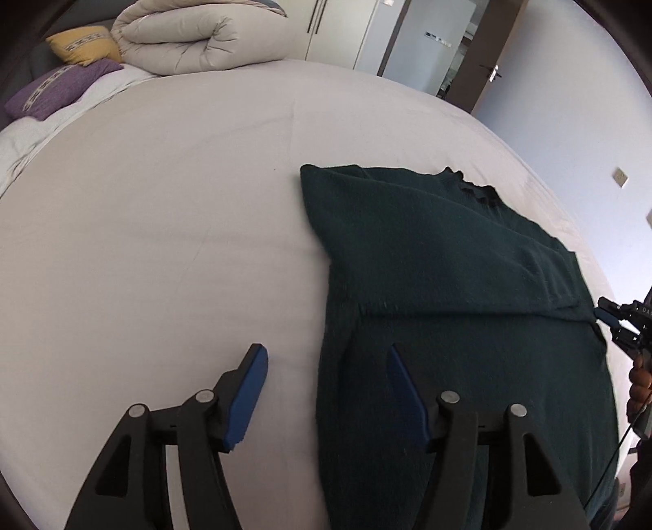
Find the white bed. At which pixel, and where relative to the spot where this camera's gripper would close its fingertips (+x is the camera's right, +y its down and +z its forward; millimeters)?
(164, 204), offset (-133, -99, 37)

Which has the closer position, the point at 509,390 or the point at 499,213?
the point at 509,390

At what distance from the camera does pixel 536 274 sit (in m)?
0.22

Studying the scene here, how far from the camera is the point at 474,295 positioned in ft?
0.58

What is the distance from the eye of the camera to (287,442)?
10.3cm

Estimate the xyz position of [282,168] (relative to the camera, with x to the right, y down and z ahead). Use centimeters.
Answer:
(-4.4, -11.1, 22.5)

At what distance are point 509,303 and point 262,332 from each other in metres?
0.21

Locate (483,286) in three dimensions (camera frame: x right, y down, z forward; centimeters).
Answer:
(13.4, 0.3, 18.6)

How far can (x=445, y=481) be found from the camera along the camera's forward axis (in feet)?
0.14

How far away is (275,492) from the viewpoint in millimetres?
87

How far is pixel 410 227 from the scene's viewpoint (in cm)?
19.6

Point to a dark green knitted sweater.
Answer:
[447, 266]

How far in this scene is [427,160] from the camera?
332 millimetres

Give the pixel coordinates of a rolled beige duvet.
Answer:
(204, 37)

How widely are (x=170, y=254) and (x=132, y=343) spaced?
65 millimetres

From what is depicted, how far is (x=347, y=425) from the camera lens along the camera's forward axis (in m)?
0.11

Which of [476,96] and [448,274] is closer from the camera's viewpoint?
[448,274]

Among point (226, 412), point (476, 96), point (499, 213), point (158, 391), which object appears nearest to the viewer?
point (226, 412)

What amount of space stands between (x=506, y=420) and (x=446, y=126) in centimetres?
74.7

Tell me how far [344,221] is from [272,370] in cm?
11.9
